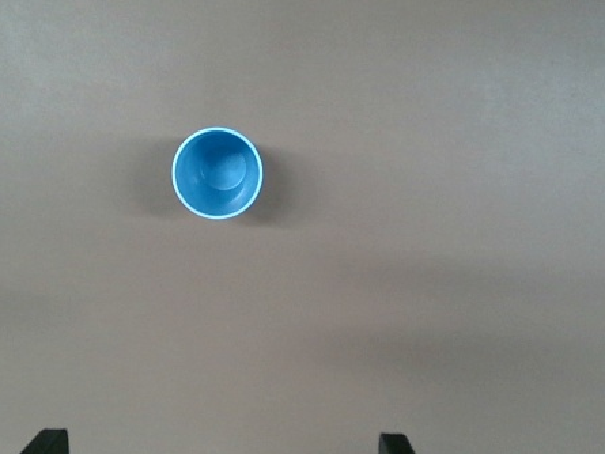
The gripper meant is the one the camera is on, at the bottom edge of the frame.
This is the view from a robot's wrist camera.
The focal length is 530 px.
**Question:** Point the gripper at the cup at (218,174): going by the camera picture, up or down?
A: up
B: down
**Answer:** A: up

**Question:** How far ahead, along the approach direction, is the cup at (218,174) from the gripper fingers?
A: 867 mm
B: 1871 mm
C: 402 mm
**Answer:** C: 402 mm

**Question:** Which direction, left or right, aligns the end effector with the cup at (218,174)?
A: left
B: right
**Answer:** A: left

